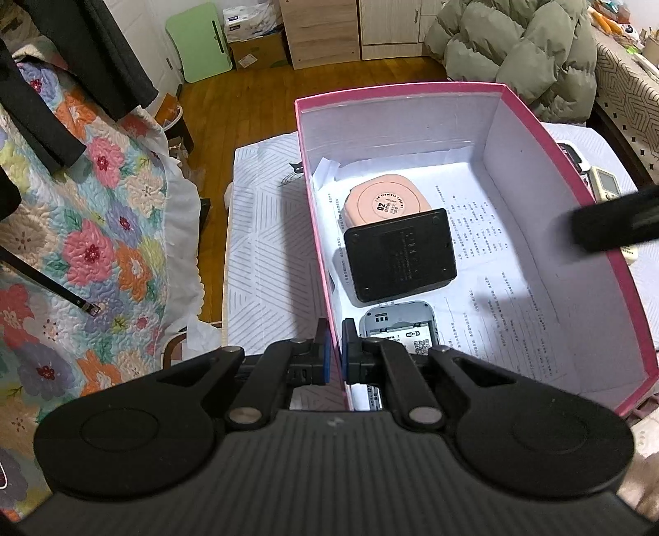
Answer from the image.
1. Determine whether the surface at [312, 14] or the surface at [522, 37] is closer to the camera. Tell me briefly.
The surface at [522, 37] sits closer.
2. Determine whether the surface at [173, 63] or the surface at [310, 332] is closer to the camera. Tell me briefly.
The surface at [310, 332] sits closer.
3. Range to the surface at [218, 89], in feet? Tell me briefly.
5.7 feet, roughly.
